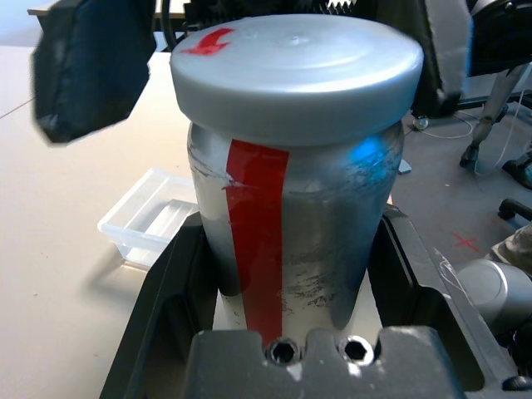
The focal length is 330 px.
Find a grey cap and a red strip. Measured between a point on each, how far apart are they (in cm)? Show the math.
Grey cap: pixel (302, 79), depth ~ 6.5 cm
Red strip: pixel (255, 166), depth ~ 7.4 cm
Difference in the image plane ~ 1.9 cm
Depth difference = 7.4 - 6.5 = 0.9 cm
Straight-line distance = sqrt(difference in the image plane**2 + depth difference**2) = sqrt(1.9**2 + 0.9**2) = 2.1 cm
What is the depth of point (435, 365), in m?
0.06
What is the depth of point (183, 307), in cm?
8.9
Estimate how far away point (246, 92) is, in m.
0.06
